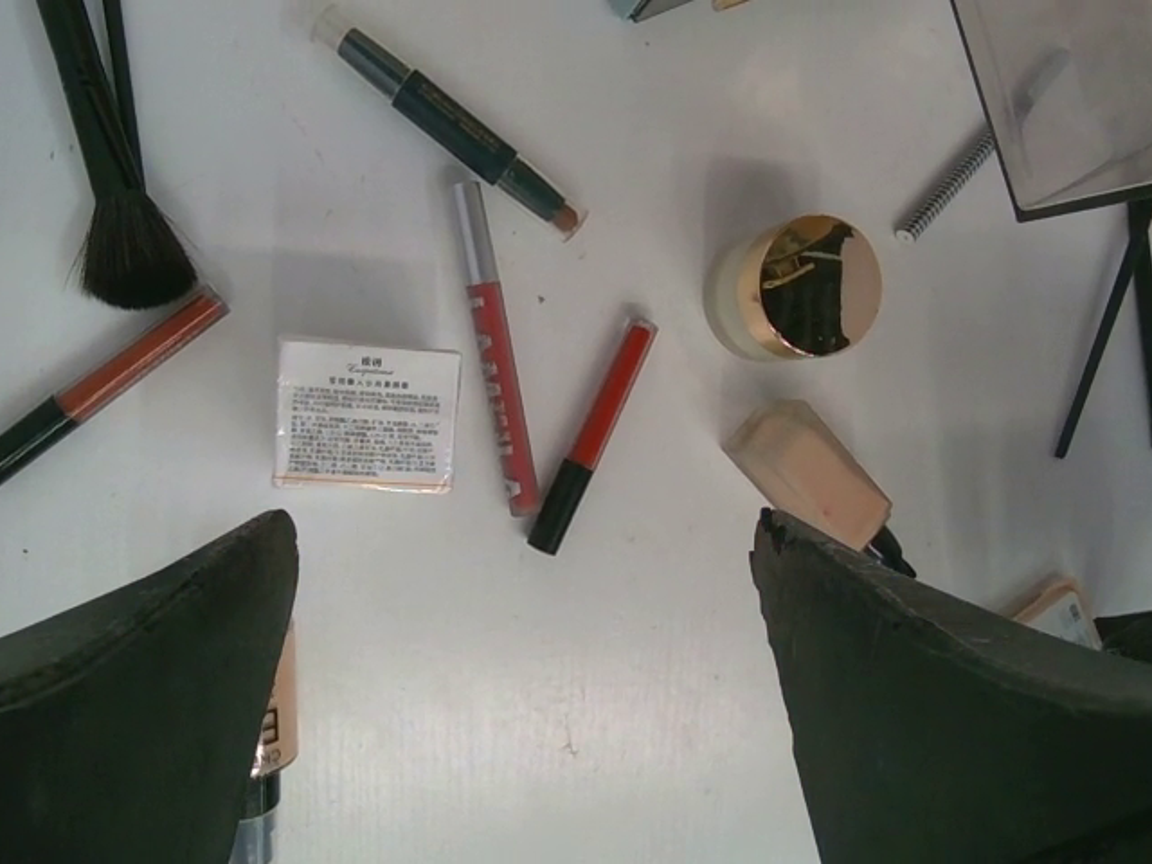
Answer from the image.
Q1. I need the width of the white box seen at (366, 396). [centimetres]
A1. about 5.6 centimetres

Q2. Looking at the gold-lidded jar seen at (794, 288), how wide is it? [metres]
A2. about 0.068 metres

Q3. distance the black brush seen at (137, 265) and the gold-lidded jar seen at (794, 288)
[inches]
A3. about 9.4 inches

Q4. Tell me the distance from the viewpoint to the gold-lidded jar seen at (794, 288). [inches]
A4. about 11.7 inches

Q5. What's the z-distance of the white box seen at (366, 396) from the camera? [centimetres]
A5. about 24.8 centimetres

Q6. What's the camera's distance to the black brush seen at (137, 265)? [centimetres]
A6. about 26.4 centimetres

